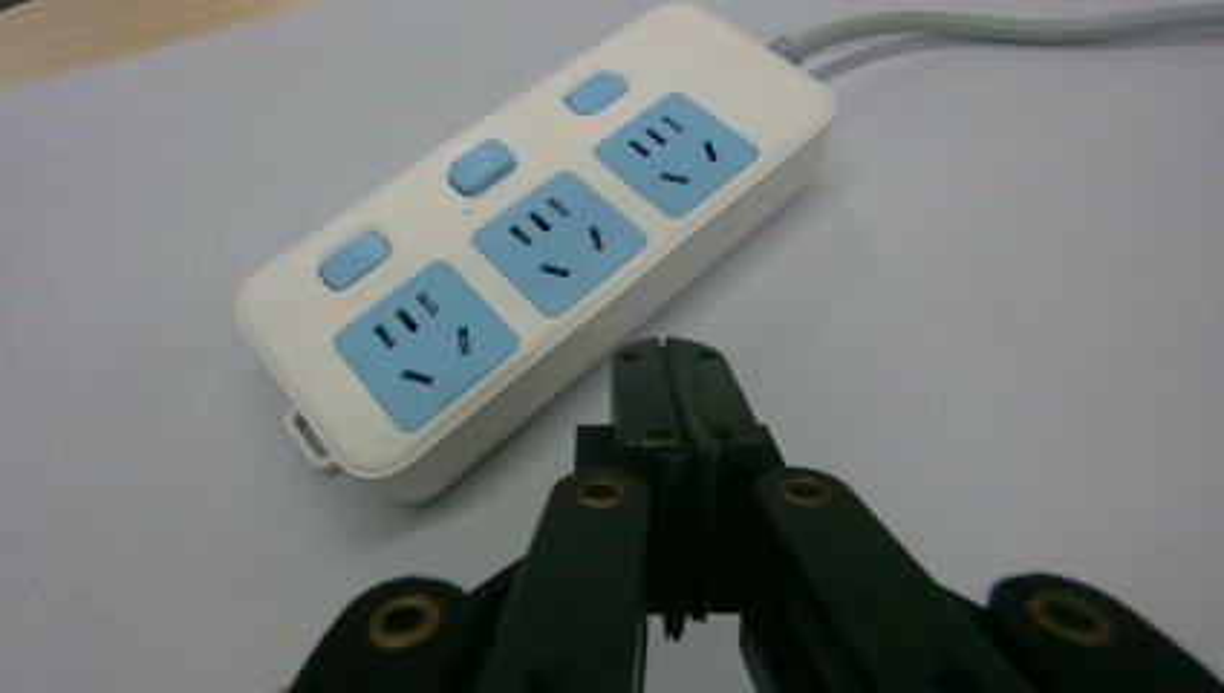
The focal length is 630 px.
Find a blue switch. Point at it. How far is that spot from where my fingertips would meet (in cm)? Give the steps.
Where the fingertips would meet: pixel (665, 388), depth ≈ 11.4 cm
Blue switch: pixel (356, 261), depth ≈ 16.1 cm
Forward = object depth − fingertip depth = 16.1 − 11.4 = 4.7 cm
Right of the fingertips ≈ -7.5 cm
Down from the fingertips ≈ -3.0 cm
Distance = √(forward² + right² + down²) = √(4.7² + (-7.5)² + (-3.0)²) = 9.3 cm
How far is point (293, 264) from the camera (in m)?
0.162
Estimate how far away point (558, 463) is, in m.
0.165
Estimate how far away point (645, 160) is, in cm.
17.1
